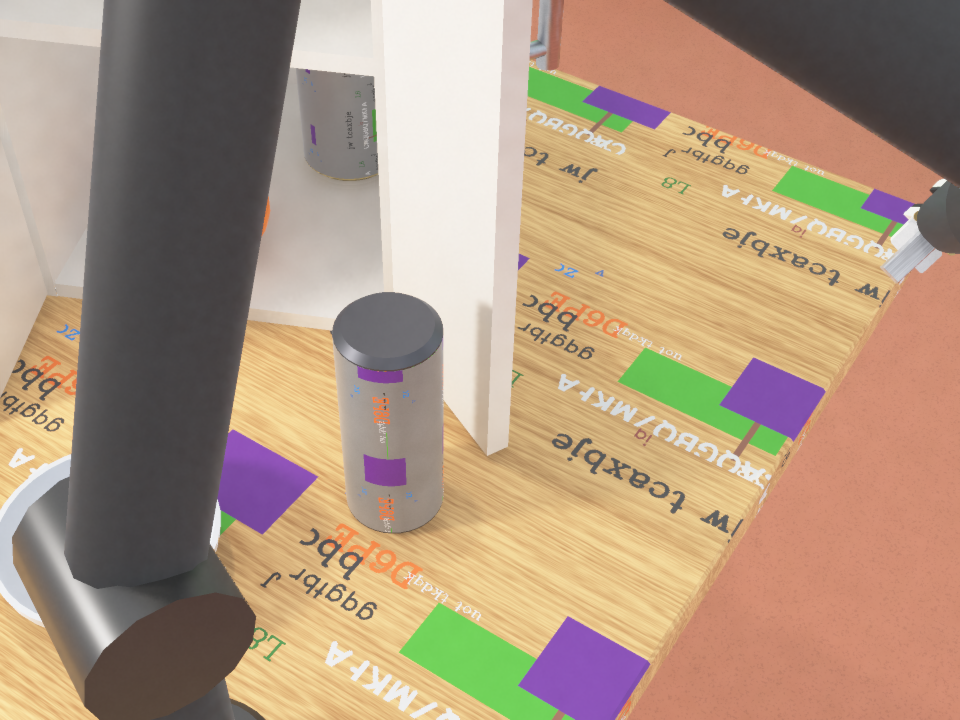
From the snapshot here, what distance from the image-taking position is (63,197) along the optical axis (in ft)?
2.623

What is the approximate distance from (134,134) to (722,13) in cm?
15.0

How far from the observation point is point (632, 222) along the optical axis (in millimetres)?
872

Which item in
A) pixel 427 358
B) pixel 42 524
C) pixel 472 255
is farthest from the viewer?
pixel 472 255

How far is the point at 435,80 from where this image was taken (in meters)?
0.600

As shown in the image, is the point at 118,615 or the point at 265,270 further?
the point at 265,270

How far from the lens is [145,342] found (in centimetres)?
35.5

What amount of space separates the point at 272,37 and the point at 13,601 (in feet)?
1.298

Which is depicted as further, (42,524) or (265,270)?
(265,270)

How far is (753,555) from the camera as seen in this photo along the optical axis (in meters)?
1.637

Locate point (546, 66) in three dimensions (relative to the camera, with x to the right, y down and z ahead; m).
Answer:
(0.031, -0.135, 0.586)

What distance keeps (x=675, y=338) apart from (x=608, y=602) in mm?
202

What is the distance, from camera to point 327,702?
61.5cm

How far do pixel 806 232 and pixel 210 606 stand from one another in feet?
1.865

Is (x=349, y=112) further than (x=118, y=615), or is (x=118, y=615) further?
(x=349, y=112)

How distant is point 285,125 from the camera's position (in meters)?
0.924

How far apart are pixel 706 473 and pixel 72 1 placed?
1.411ft

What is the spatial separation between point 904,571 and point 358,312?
1213 mm

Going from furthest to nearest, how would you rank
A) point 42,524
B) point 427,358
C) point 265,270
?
1. point 265,270
2. point 427,358
3. point 42,524

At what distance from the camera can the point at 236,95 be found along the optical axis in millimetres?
314

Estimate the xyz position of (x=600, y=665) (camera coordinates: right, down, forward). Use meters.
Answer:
(0.060, 0.151, 0.632)

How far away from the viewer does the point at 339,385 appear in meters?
0.619

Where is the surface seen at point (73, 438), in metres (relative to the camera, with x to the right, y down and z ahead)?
(-0.126, 0.024, 0.396)
